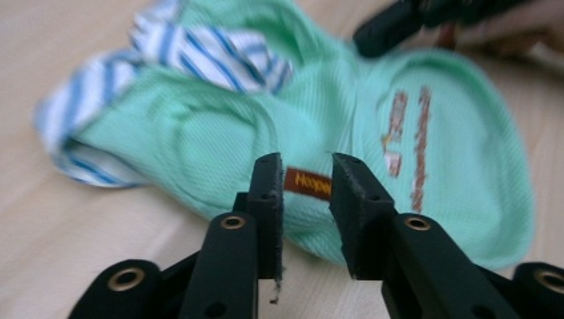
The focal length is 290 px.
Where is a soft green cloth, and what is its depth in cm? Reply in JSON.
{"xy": [190, 129], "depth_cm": 14.6}
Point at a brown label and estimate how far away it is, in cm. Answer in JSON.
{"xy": [306, 182], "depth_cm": 12.3}
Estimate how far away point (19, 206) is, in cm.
12.8
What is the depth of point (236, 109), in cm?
15.9
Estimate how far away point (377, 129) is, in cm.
17.5
